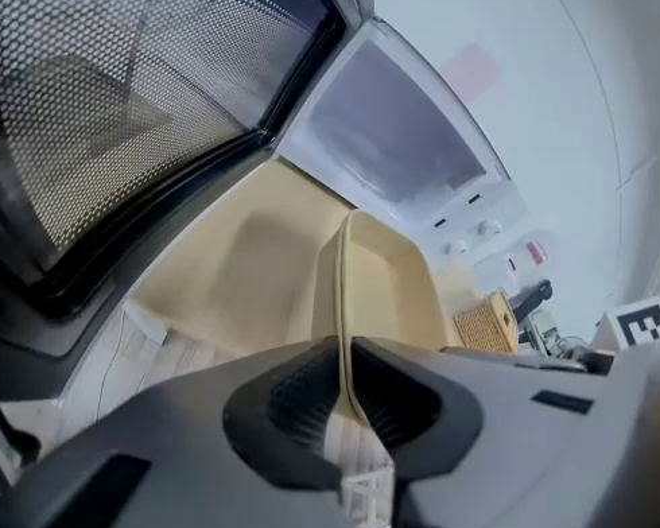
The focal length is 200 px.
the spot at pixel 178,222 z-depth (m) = 0.147
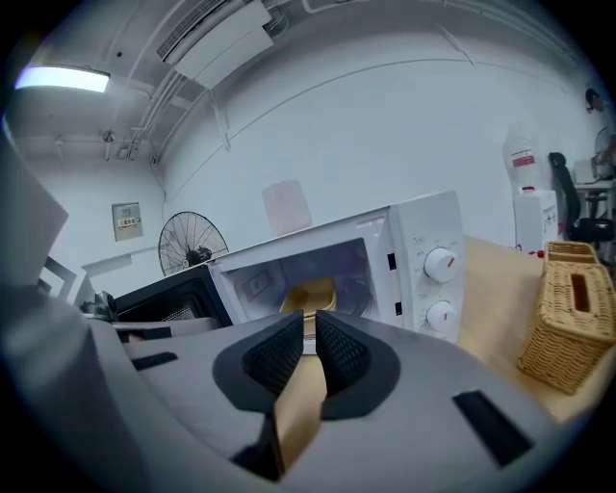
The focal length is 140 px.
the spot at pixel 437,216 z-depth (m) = 0.136
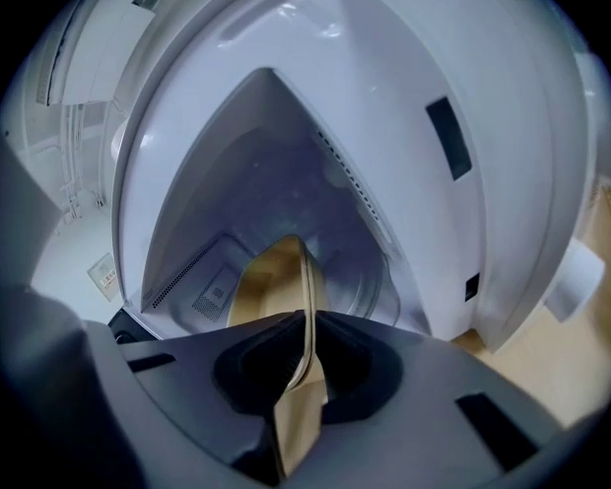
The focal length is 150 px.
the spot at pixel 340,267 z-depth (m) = 0.241
